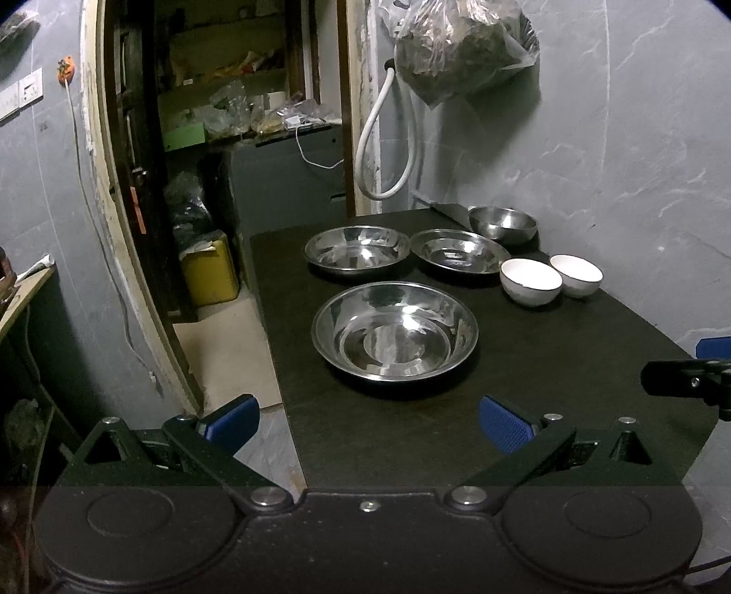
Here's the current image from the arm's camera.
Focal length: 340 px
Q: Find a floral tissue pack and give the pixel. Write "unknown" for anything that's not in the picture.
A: unknown
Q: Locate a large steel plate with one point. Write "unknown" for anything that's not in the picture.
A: <394, 331>
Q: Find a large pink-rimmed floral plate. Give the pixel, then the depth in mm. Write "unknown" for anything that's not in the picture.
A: unknown
